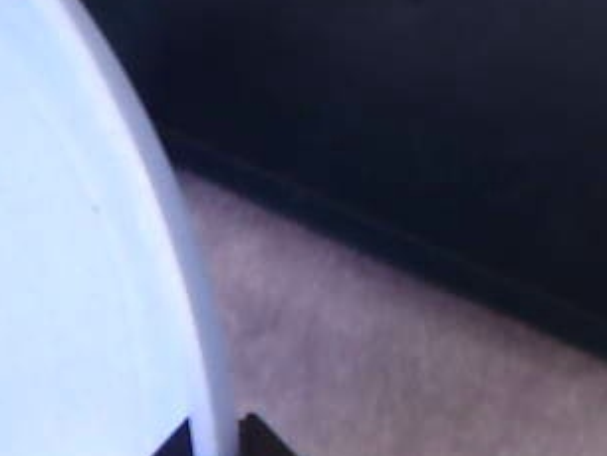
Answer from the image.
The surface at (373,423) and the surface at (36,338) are 17 cm apart.
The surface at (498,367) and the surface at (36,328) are 18 cm apart.
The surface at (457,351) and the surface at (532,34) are 10 cm apart.
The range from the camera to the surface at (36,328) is 14 cm.
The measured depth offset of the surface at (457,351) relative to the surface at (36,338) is 15 cm.
